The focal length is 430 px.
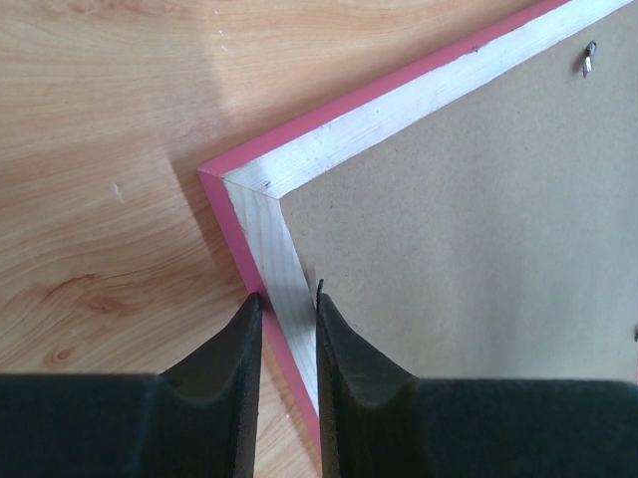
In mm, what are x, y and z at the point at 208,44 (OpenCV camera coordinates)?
(-32, -56, 121)

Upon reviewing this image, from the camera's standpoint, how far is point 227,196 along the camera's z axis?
125mm

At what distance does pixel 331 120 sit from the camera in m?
0.136

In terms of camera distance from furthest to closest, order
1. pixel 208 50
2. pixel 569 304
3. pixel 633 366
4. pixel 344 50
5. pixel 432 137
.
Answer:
pixel 633 366
pixel 569 304
pixel 432 137
pixel 344 50
pixel 208 50

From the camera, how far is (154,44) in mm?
113

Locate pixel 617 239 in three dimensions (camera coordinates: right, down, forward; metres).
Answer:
(0.203, 0.000, 0.305)

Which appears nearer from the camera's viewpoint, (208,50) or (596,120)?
(208,50)

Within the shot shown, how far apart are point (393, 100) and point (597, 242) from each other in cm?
21.5

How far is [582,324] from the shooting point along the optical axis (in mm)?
314

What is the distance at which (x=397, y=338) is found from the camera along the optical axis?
0.196 metres

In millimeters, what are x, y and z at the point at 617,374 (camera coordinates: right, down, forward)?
(262, 120, 392)

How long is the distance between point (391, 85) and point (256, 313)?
0.092 meters

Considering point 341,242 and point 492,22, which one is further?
point 492,22

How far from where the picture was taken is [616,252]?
310 millimetres

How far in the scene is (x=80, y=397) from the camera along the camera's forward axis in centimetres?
3.2

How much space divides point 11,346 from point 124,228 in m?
0.044

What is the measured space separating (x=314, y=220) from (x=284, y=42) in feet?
0.192

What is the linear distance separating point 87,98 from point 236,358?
0.253 feet

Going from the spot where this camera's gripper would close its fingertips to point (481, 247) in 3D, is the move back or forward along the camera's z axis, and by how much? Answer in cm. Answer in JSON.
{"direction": "forward", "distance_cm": 6.5}

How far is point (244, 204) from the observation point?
0.417ft

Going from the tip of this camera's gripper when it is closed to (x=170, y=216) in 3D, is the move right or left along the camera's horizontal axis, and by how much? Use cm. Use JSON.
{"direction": "left", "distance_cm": 3.5}

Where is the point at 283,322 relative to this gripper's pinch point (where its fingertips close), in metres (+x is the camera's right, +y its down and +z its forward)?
(-0.002, 0.009, 0.000)

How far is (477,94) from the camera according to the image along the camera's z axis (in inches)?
7.13

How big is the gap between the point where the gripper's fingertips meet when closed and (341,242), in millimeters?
29

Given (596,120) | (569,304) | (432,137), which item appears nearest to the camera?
(432,137)

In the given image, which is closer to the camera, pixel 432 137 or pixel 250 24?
pixel 250 24

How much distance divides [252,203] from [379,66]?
7.4 cm
